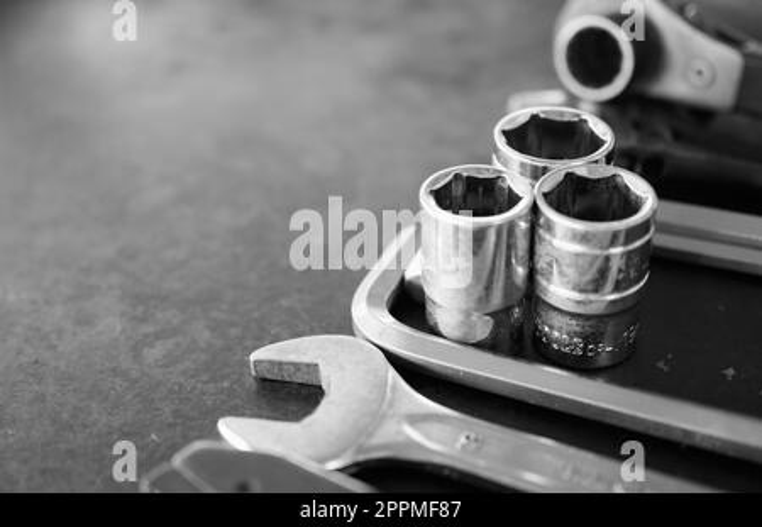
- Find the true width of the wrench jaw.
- Approx. 38 mm.
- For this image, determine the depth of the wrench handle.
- Approx. 281 mm.
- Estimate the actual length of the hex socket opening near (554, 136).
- Approx. 24 mm.
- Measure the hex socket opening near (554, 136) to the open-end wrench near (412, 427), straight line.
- Approx. 82 mm.
